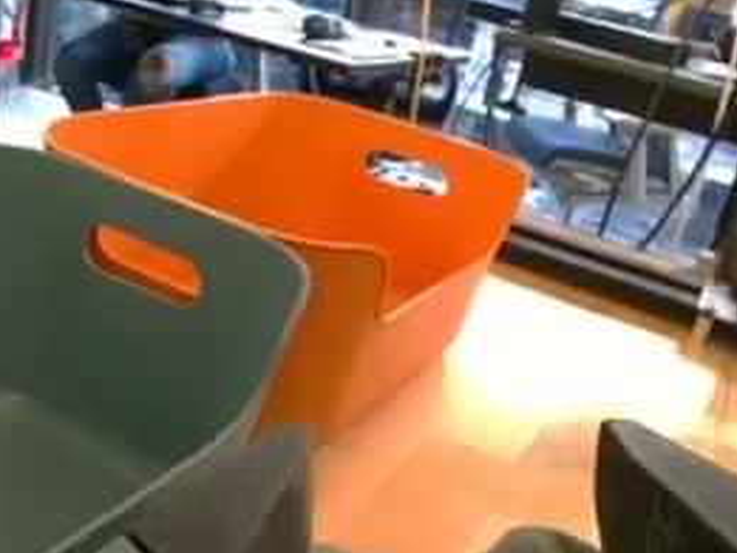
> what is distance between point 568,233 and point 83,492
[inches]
About 22.9 in apart.
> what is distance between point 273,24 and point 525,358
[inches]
About 74.8 in apart.
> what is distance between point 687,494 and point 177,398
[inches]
About 12.8 in apart.
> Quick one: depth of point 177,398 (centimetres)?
Its depth is about 38.7 cm.
